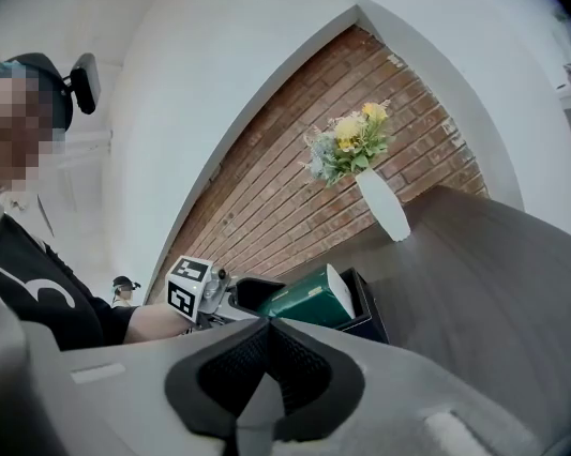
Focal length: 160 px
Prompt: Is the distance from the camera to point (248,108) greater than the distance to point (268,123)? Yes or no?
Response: no

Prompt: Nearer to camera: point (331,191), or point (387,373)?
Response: point (387,373)

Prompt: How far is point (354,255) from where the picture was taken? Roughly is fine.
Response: approximately 51 centimetres

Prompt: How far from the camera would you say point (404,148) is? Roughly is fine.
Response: approximately 49 centimetres

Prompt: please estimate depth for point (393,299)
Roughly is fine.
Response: approximately 25 centimetres

